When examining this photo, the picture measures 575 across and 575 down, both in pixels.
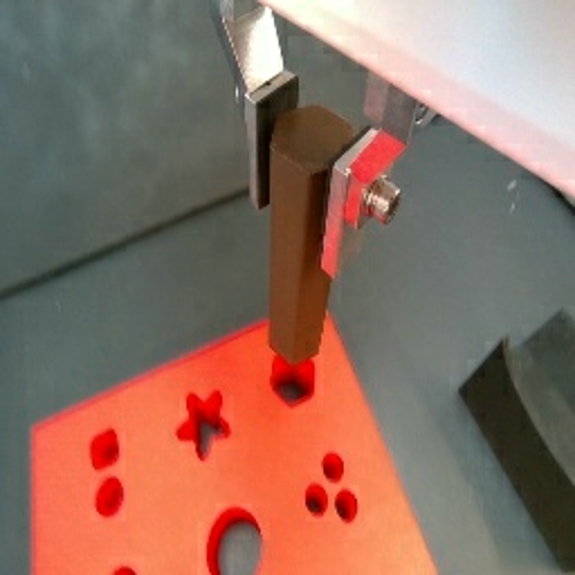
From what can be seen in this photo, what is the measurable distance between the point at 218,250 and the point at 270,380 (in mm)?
152

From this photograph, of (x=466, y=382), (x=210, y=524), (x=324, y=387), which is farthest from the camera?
(x=466, y=382)

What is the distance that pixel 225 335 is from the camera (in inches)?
13.18

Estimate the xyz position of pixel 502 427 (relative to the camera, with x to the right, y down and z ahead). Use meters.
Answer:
(0.174, 0.081, 0.273)

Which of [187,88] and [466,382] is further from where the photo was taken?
[187,88]

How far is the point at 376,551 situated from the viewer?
0.217 m

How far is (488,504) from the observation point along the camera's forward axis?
0.274 metres

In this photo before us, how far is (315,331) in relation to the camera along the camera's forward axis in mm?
182

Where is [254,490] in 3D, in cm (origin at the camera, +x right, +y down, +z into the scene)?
(-1.7, 9.9, 23.2)

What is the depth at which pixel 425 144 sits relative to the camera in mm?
453

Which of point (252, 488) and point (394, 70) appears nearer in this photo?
point (394, 70)

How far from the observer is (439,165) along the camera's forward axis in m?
0.437

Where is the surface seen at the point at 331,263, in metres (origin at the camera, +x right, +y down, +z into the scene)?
(0.019, -0.007, 0.132)

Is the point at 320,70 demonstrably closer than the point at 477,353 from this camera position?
No

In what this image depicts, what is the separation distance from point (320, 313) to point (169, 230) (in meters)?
0.265

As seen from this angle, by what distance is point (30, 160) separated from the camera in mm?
336

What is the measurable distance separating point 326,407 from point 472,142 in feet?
1.188

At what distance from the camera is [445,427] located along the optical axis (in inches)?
11.79

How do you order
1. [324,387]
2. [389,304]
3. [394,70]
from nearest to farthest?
[394,70], [324,387], [389,304]

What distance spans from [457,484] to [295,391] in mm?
141

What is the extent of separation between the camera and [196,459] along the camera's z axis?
0.240m

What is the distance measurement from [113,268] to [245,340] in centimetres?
17.9

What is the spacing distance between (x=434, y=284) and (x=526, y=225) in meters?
0.136
